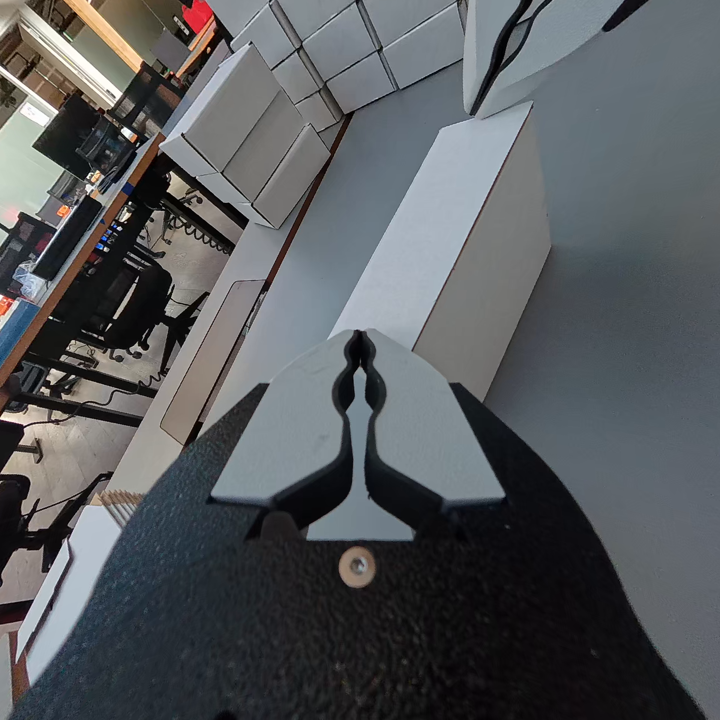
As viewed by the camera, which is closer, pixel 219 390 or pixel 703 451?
pixel 703 451

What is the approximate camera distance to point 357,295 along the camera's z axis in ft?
0.527

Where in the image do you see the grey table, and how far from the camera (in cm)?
[623, 272], 19.2 cm

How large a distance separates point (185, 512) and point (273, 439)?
0.075 ft

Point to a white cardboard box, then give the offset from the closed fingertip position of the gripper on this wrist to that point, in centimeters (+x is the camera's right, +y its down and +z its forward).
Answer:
(459, 230), offset (4.8, -5.1, 0.0)

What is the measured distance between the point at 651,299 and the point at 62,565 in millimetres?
582

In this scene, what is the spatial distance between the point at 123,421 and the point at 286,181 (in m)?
1.819

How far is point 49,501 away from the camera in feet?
8.090

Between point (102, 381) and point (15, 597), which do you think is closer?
point (102, 381)

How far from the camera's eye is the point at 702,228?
0.585ft

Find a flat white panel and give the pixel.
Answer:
(210, 358)

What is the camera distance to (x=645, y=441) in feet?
0.510

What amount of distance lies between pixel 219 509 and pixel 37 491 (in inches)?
158.87

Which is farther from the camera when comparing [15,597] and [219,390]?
[15,597]

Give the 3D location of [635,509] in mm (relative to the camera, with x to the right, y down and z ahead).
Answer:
(135, 73, 148)

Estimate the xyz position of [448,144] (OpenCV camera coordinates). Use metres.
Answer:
(0.050, -0.121, 0.170)

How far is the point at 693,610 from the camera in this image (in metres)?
0.127

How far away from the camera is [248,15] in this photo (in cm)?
43.4

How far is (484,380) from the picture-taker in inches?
7.74

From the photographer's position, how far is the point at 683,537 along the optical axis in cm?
13.6
